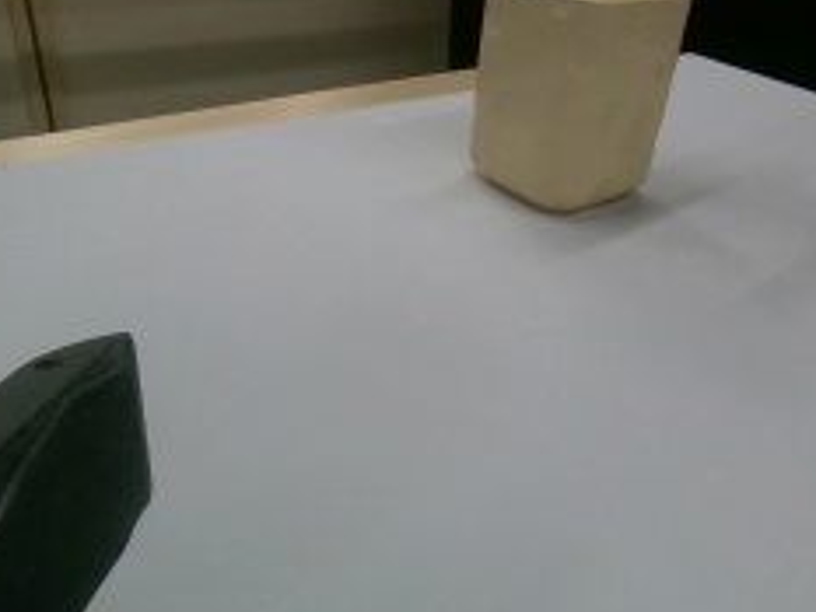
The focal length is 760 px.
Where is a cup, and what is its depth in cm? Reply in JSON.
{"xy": [586, 26], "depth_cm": 34.3}
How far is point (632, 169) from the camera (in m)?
0.405
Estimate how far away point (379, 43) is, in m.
1.832
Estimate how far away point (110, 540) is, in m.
0.081
